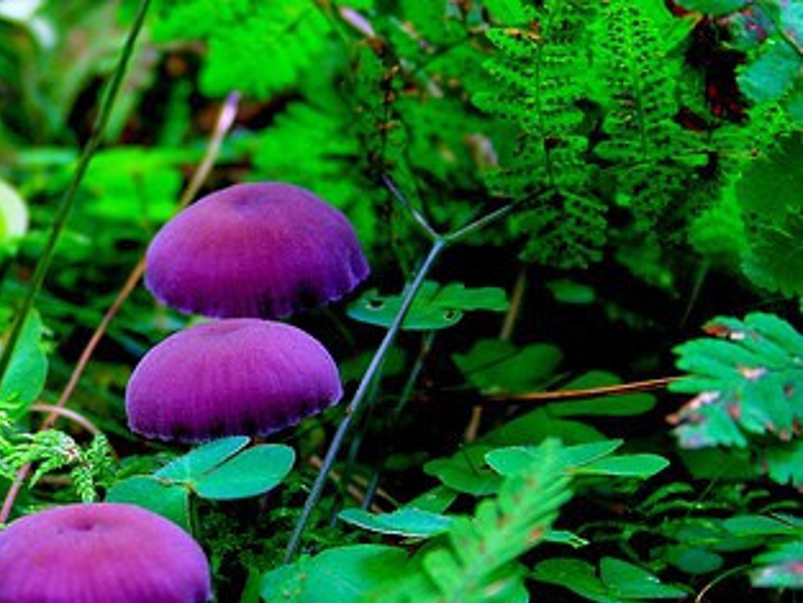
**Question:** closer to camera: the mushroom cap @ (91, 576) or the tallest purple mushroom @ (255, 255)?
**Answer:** the mushroom cap

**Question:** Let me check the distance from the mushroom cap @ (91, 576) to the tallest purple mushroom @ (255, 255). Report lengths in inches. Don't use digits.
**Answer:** four inches

